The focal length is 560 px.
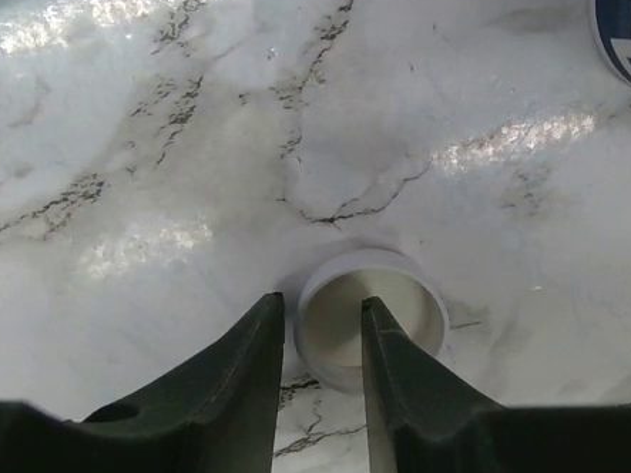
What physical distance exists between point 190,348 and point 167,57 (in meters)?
0.08

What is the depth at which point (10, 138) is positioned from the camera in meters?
0.14

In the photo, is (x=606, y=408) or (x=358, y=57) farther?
(x=358, y=57)

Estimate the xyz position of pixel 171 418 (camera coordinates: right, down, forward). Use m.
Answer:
(-0.018, 0.023, 0.071)

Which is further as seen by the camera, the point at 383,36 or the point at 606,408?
the point at 383,36

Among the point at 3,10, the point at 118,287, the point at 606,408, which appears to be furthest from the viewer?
the point at 118,287

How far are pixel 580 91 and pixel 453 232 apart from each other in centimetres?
4.7

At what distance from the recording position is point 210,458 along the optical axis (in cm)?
6.8

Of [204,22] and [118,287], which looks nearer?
[204,22]

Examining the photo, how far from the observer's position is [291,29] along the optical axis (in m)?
0.13

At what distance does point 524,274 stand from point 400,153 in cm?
5.0

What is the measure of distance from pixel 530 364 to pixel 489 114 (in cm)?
7.6

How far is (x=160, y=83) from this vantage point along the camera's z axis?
0.433 feet

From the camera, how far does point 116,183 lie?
14.1cm

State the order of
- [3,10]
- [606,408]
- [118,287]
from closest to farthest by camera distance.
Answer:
1. [606,408]
2. [3,10]
3. [118,287]

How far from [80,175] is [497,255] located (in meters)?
0.11

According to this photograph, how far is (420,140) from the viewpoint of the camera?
13.8 centimetres

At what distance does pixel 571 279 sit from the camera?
0.15 metres

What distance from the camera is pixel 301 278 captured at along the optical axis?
0.15m

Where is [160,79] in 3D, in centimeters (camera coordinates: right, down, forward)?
(-3.6, -3.7, 13.2)

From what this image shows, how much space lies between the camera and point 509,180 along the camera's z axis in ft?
0.46

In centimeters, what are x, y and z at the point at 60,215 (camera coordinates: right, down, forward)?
(-6.4, -0.5, 14.4)

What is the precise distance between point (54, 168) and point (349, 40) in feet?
0.26
